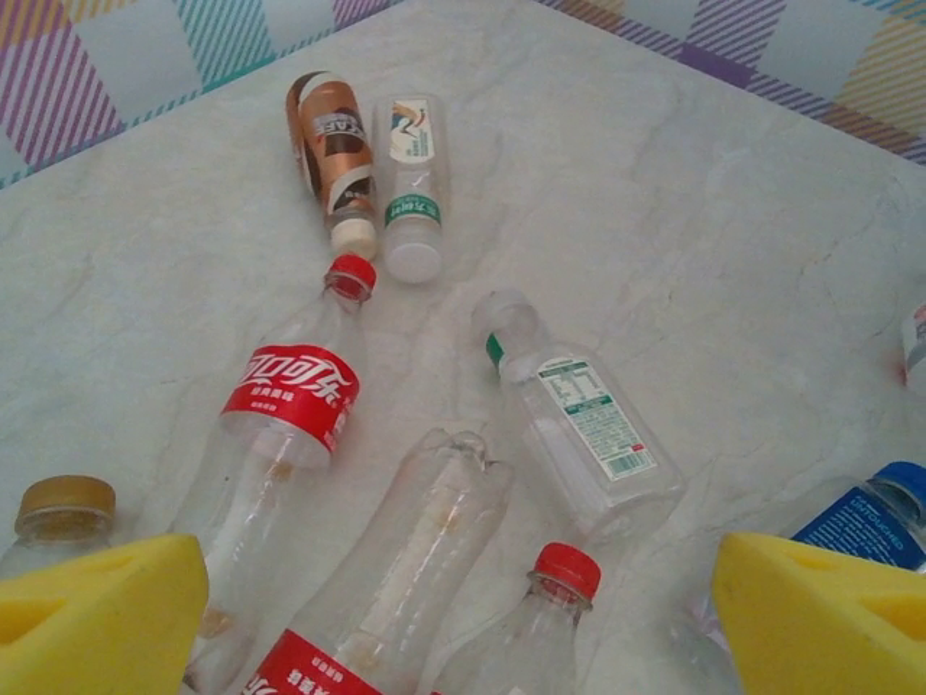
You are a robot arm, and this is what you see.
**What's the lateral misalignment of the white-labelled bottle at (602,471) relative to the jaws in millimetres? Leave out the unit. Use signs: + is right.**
68

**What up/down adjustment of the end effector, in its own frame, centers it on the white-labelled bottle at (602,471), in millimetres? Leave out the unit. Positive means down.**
93

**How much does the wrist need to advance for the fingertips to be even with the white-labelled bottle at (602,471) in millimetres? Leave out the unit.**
142

